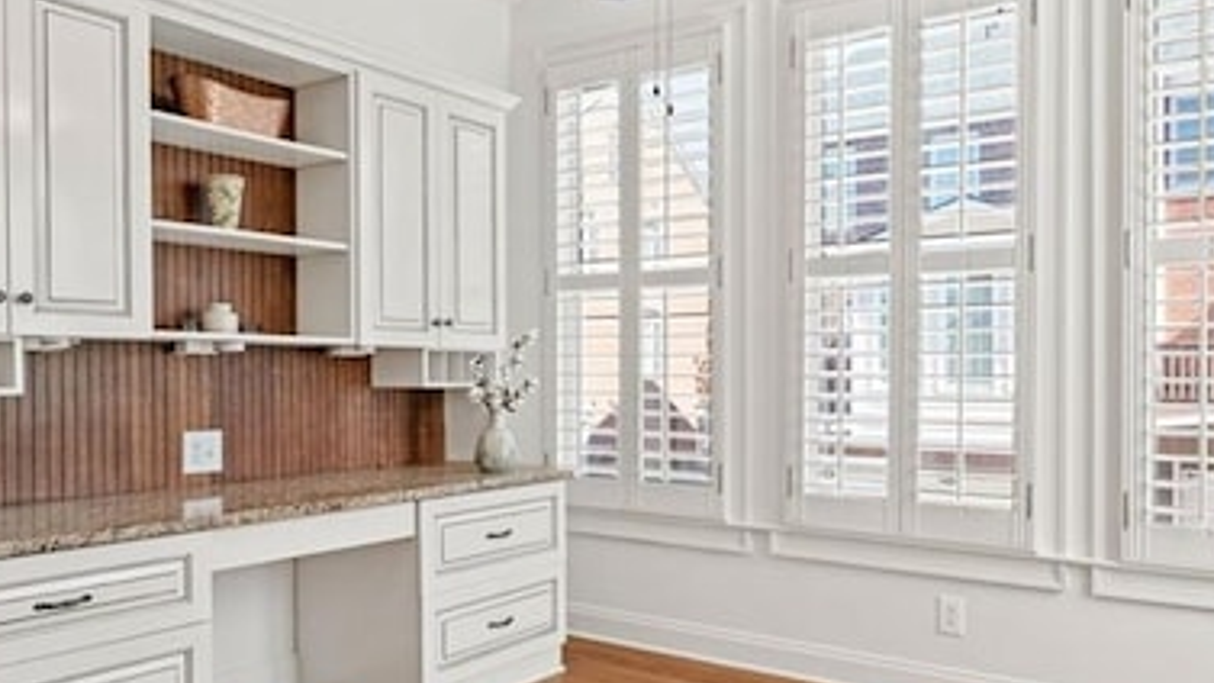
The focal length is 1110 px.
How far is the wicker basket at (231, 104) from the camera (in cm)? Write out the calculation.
Edges: (172, 89), (290, 122)
Physical size ≈ 38.6 cm
Size in pixels = √((290 - 172)² + (122 - 89)²) = 123 px
Depth = focal length × physical size / size in pixels = 1110 × 38.6 / 123 = 348.3 cm
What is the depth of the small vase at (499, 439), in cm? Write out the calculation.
Edges: (497, 411), (497, 474)
Physical size ≈ 23.5 cm
Size in pixels = 474 - 411 = 63 px
Depth = focal length × physical size / size in pixels = 1110 × 23.5 / 63 = 414.0 cm
